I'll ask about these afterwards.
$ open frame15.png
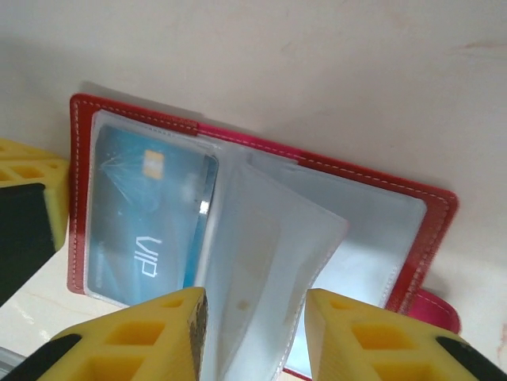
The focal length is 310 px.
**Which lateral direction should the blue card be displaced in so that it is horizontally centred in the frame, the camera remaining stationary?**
right

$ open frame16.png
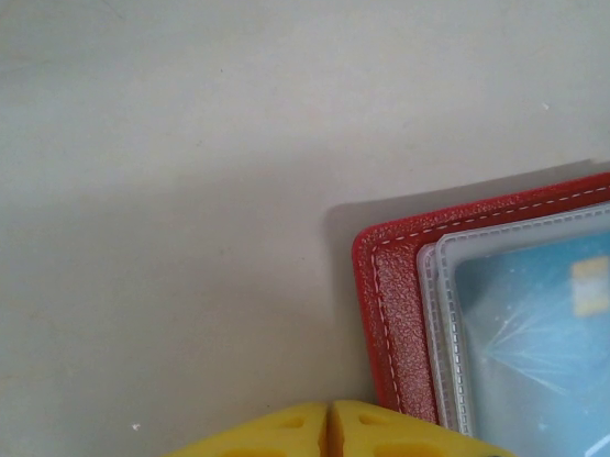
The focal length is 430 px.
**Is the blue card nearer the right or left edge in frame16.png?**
right

